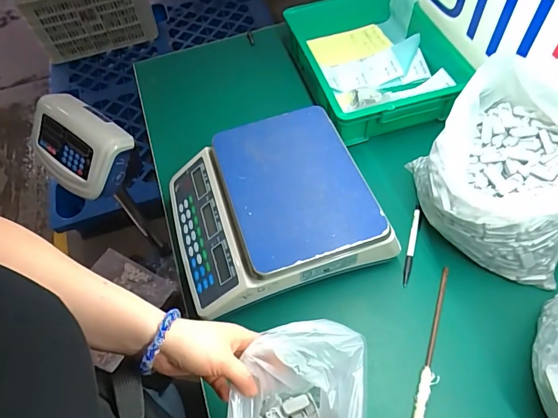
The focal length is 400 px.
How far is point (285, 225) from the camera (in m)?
0.543
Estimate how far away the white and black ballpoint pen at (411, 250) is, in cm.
62.0
